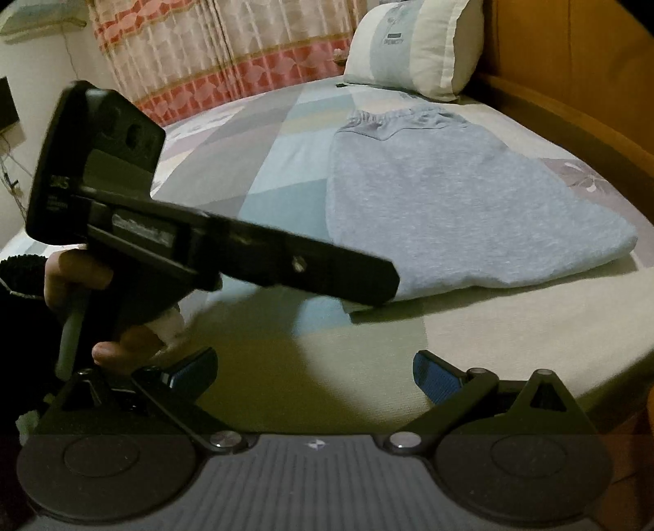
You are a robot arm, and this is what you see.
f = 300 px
- Along the viewing direction, how far away is the spot at pixel <278, 181>?
- It's roughly 39.3 centimeters from the lens.
- What's the z-distance of the spot at pixel <98, 170> from the camera?
- I'd estimate 10.3 centimeters.
- Find which of the spot at pixel <349, 161> and the spot at pixel <379, 361> lies farther from the camera.
- Probably the spot at pixel <349, 161>.
- Answer this for the image: the spot at pixel <484, 162> closer to the camera than the spot at pixel <360, 264>?
- no
